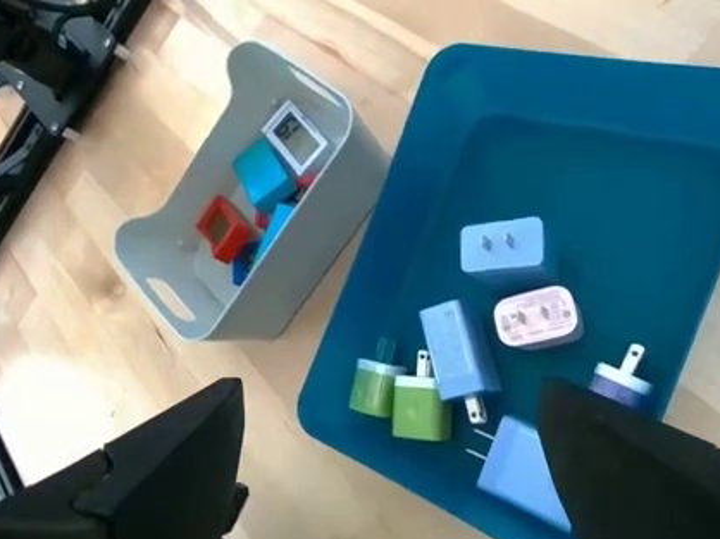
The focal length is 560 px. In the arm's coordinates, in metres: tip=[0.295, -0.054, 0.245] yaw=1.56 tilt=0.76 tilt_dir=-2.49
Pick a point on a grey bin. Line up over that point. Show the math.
Grey bin: at (297, 259)
Where the gripper would land: (581, 418)
Offset right in the picture ≈ -0.167 m
Offset up in the picture ≈ 0.106 m
Picture right, in the arm's axes = (cos(yaw), sin(yaw)) = (cos(1.56), sin(1.56)) = (0.011, 1.000)
Picture up, in the arm's axes = (-sin(yaw), cos(yaw)) = (-1.000, 0.011)
Move = offset right × picture right + offset up × picture up = -0.167 × (0.011, 1.000) + 0.106 × (-1.000, 0.011) = (-0.108, -0.166) m
New position = tip + move = (0.295, -0.054) + (-0.108, -0.166) = (0.187, -0.220) m
Length of the move = √((-0.108)² + (-0.166)²) = 0.198 m
Already lined up (within 0.02 m)? 0.198 ≥ 0.02, so no
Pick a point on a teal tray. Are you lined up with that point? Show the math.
Teal tray: at (607, 78)
Where the gripper would land: (581, 418)
Offset right in the picture ≈ 0.033 m
Offset up in the picture ≈ 0.185 m
Picture right, in the arm's axes = (cos(yaw), sin(yaw)) = (cos(1.56), sin(1.56)) = (0.011, 1.000)
Picture up, in the arm's axes = (-sin(yaw), cos(yaw)) = (-1.000, 0.011)
Move = offset right × picture right + offset up × picture up = 0.033 × (0.011, 1.000) + 0.185 × (-1.000, 0.011) = (-0.185, 0.035) m
New position = tip + move = (0.295, -0.054) + (-0.185, 0.035) = (0.110, -0.019) m
Length of the move = √((-0.185)² + 0.035²) = 0.188 m
Lined up (within 0.02 m)? 0.188 ≥ 0.02, so no
